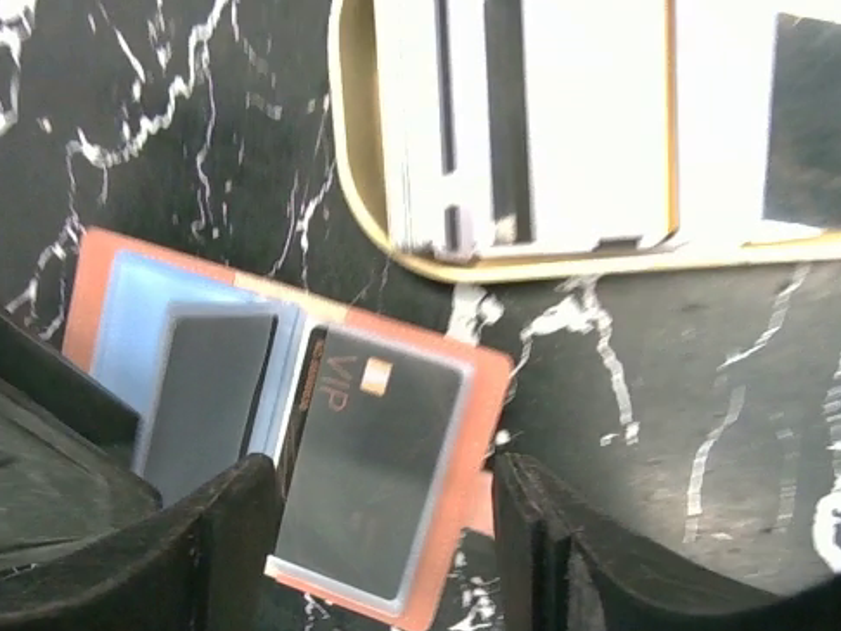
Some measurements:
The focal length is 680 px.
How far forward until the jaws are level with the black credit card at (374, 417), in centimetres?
5.6 cm
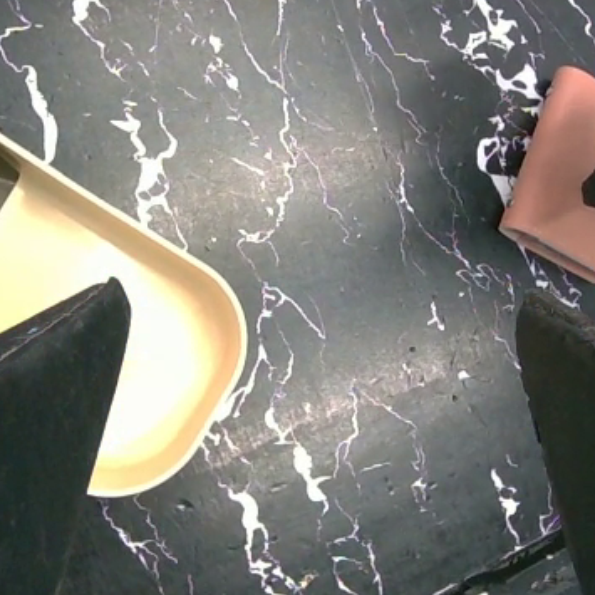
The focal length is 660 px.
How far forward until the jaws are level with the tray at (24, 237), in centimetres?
10.2 cm
